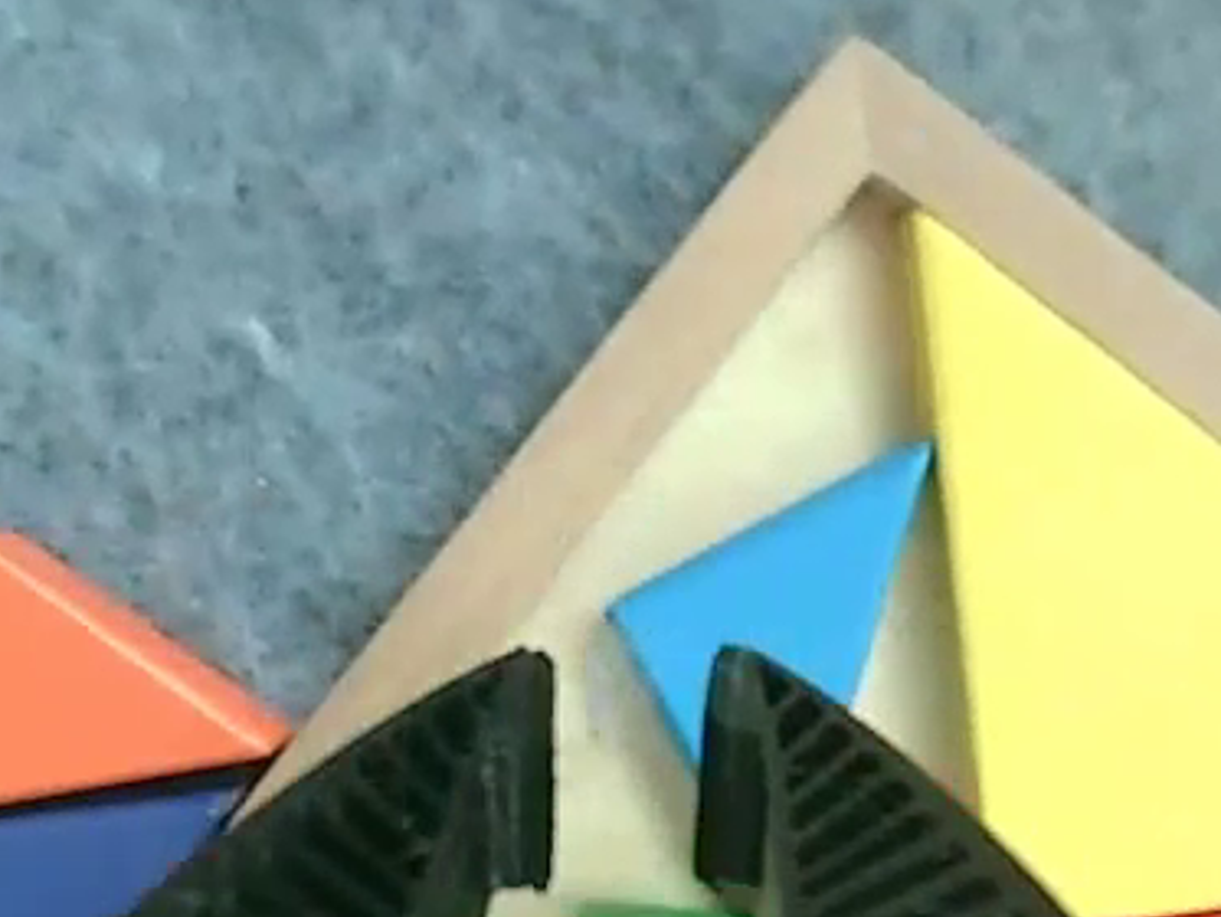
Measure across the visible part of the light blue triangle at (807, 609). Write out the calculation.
Real size ≈ 1.9 cm
Endpoints: (761, 523), (856, 699)
Apparent size = √((856 - 761)² + (699 - 523)²) = 200 px
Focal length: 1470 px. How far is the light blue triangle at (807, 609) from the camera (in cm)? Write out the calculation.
Distance from the camera = focal length × real size / apparent size = 1470 × 1.9 / 200 = 14.0 cm
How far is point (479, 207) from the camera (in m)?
0.147
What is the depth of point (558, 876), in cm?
14.5
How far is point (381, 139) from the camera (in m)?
0.147
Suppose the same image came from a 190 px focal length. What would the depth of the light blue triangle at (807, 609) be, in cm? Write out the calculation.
Distance from the camera = focal length × real size / apparent size = 190 × 1.9 / 200 = 1.8 cm
